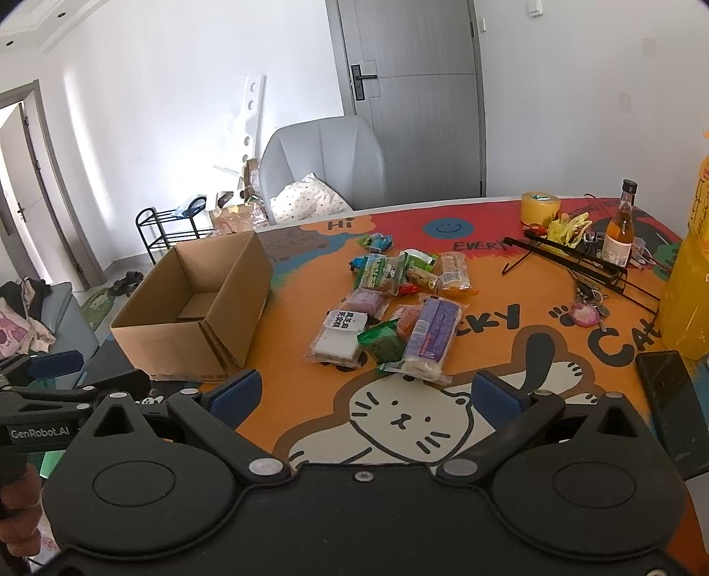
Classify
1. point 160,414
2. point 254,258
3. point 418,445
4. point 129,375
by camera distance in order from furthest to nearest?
point 254,258 > point 418,445 > point 129,375 > point 160,414

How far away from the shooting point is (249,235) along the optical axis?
473 mm

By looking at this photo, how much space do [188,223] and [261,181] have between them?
1.321 m

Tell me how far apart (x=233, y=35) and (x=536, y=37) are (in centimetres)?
174.0

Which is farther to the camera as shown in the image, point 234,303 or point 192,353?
point 234,303

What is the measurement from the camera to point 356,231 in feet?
2.112

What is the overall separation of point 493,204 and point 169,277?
2.132 ft

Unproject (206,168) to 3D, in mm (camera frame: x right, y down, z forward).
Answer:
(-1104, -870, 2022)

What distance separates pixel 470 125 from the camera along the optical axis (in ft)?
6.125

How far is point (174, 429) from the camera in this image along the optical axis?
7.6 centimetres

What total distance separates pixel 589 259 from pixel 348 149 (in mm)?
956

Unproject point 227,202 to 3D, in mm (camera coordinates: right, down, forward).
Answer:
(-854, -567, 1903)

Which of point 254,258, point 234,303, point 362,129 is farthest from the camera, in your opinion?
point 362,129

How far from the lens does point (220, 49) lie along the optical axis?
1549mm

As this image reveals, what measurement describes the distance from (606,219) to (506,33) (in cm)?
126.4

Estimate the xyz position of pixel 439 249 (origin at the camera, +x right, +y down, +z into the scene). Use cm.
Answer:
(12.8, -7.4, 54.7)

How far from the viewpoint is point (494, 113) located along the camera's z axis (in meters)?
1.623

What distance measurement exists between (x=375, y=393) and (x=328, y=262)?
286mm

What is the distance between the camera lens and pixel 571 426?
72 millimetres

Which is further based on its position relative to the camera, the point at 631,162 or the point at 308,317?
the point at 631,162

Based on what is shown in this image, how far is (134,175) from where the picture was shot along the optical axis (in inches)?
79.58

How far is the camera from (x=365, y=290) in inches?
17.38

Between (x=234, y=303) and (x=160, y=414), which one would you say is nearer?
(x=160, y=414)
